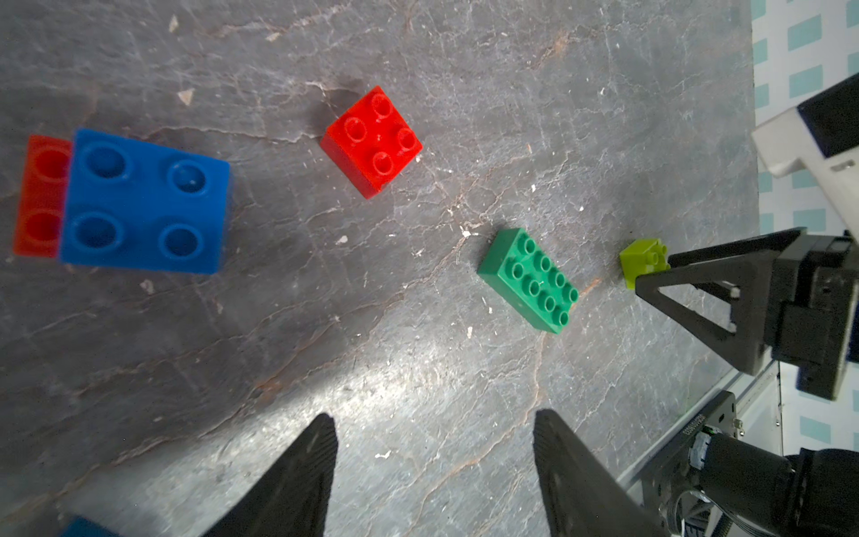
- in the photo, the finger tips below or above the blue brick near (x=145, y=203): below
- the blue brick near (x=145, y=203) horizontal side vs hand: left
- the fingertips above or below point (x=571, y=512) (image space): above
